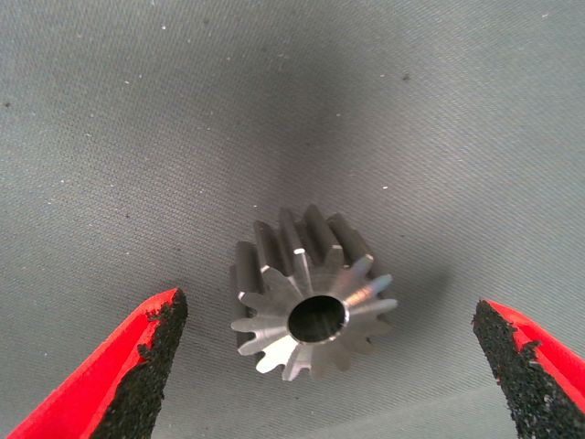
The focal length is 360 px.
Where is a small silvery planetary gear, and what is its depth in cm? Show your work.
Pixel: (309, 306)
Opposite edges: (302, 220), (321, 375)
Apparent size = sqrt((321 - 302)^2 + (375 - 220)^2) = 156 px
Physical size: about 4.2 cm
Depth = focal length * physical size / apparent size = 360 * 4.2 / 156 = 9.7 cm
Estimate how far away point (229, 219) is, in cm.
9.9
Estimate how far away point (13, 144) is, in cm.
8.1
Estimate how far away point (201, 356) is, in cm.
11.7
